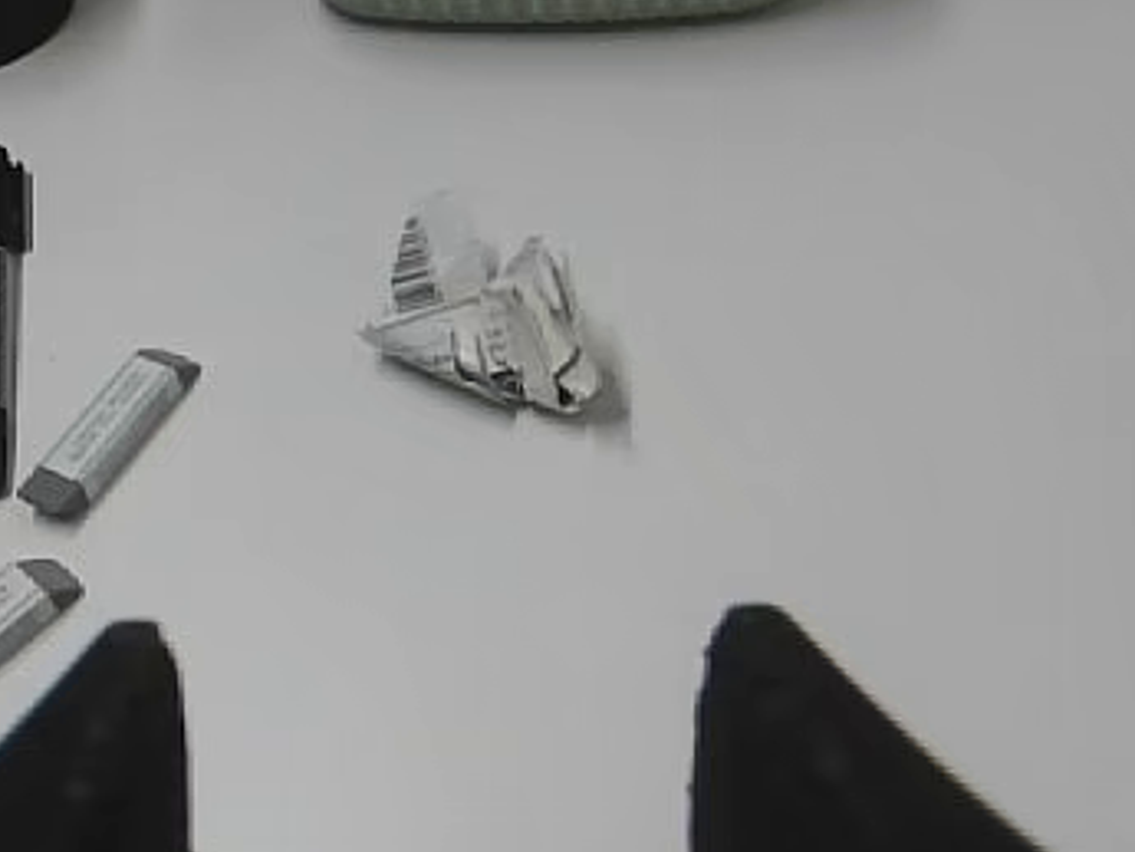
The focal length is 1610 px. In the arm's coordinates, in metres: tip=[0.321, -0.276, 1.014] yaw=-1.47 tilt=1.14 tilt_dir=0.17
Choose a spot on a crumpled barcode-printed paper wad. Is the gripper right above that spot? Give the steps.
Crumpled barcode-printed paper wad: pixel (488, 320)
Where the gripper would land: below the picture
Error right in the picture ≈ -0.013 m
Error up in the picture ≈ 0.249 m
Picture right, in the arm's axes = (cos(yaw), sin(yaw)) = (cos(-1.47), sin(-1.47)) = (0.101, -0.995)
Picture up, in the arm's axes = (-sin(yaw), cos(yaw)) = (0.995, 0.101)
Move = error right * picture right + error up * picture up = -0.013 * (0.101, -0.995) + 0.249 * (0.995, 0.101) = (0.246, 0.038) m
Target = tip + move = (0.321, -0.276) + (0.246, 0.038) = (0.567, -0.238) m
Distance to move = sqrt(0.246^2 + 0.038^2) = 0.249 m
Lined up (within 0.02 m)? 0.249 >= 0.02, so no
